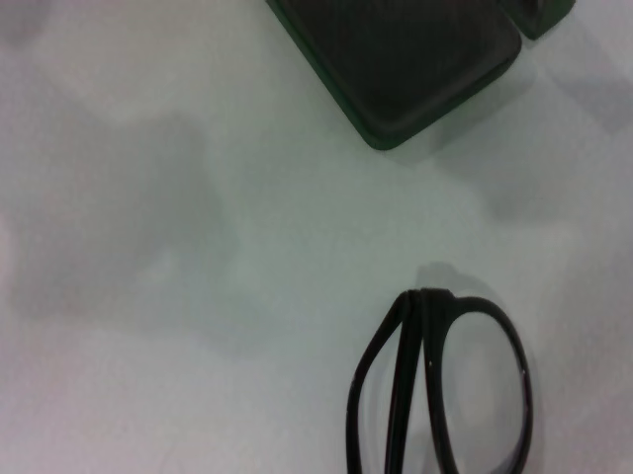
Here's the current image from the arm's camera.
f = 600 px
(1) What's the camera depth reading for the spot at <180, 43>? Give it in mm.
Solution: 220
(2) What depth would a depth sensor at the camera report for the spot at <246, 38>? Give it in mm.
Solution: 220
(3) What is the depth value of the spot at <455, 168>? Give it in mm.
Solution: 214
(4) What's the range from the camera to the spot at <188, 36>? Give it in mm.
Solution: 221
